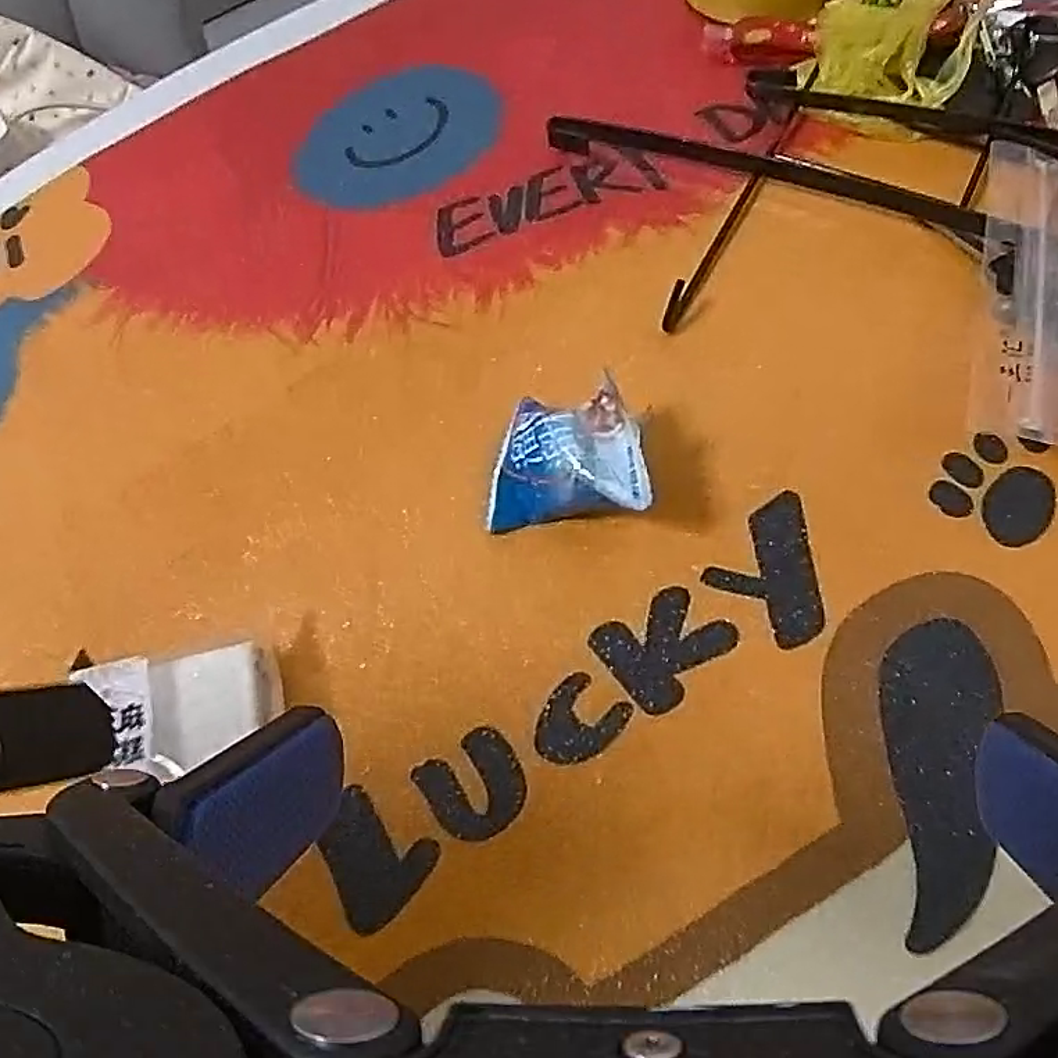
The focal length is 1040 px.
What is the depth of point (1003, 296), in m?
0.329
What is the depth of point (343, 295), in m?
0.386
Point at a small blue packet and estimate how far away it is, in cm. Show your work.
Pixel: (564, 464)
Edge pixels: (497, 462), (640, 440)
Size in pixels = √((640 − 497)² + (462 − 440)²) = 145 px
Physical size ≈ 4.5 cm
Depth = focal length × physical size ÷ size in pixels = 1040 × 4.5 ÷ 145 = 32.3 cm
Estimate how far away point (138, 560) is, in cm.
33.5
